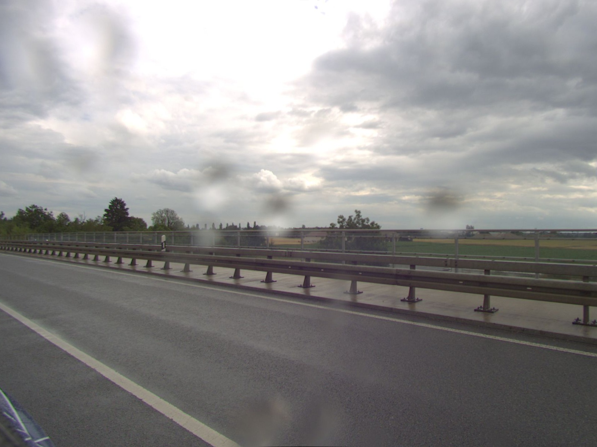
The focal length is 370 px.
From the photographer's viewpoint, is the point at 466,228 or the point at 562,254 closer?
the point at 562,254

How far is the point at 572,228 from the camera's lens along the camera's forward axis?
7.98 meters

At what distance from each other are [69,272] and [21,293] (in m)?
4.98

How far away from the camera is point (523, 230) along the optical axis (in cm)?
853

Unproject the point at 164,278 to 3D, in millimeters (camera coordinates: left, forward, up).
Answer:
(4537, 12710, -1819)

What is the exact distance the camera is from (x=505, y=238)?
8.81m

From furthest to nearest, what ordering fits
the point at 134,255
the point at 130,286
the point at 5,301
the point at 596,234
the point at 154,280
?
the point at 134,255 > the point at 154,280 > the point at 130,286 > the point at 5,301 > the point at 596,234

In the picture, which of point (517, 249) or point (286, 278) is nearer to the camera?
point (517, 249)

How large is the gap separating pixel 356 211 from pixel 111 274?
119 ft

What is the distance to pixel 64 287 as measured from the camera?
32.9 ft

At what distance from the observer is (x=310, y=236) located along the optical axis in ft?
42.6

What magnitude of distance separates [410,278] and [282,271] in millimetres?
3224

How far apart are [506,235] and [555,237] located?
1.03 meters

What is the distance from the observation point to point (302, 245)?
13178 millimetres

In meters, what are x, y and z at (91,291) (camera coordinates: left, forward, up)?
(5.03, 9.17, -1.61)

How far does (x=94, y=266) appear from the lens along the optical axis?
15.6m

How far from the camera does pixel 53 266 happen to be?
16.8 m

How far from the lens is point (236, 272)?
12260 mm

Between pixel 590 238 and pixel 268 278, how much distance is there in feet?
23.7

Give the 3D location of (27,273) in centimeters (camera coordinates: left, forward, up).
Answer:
(993, 1388, -177)

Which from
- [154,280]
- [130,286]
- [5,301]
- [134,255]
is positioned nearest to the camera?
[5,301]

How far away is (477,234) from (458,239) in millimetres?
476

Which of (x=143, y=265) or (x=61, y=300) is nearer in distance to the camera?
(x=61, y=300)
